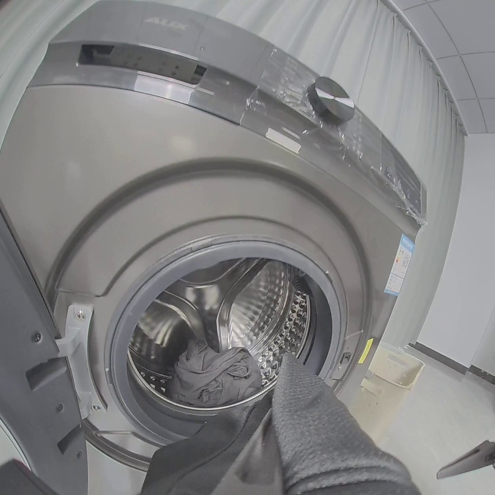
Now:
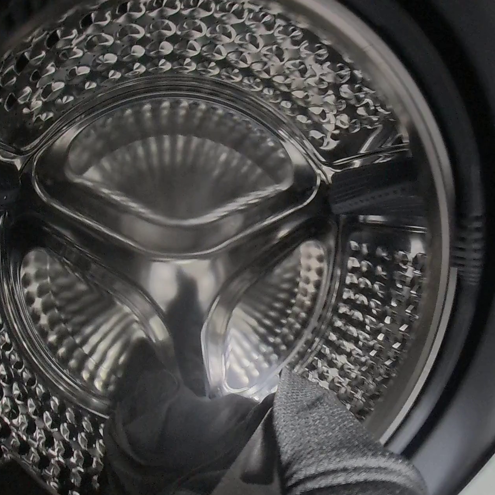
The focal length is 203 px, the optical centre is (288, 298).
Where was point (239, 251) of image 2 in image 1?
[232, 276]
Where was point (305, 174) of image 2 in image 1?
hidden
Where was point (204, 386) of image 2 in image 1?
[219, 348]
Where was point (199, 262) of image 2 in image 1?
[211, 285]
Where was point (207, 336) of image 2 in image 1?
[219, 322]
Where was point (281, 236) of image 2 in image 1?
[252, 265]
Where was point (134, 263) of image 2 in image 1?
[179, 287]
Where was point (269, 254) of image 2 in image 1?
[247, 275]
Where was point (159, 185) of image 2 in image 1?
hidden
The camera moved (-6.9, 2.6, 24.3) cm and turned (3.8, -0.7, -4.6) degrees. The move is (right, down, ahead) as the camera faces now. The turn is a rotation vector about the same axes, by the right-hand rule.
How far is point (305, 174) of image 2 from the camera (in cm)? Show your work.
Same point in image 1: hidden, so can't triangulate
Depth ~ 25.6 cm
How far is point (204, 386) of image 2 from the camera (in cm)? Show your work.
Same point in image 1: (219, 348)
Lens distortion: too large to triangulate
Depth ~ 25.7 cm
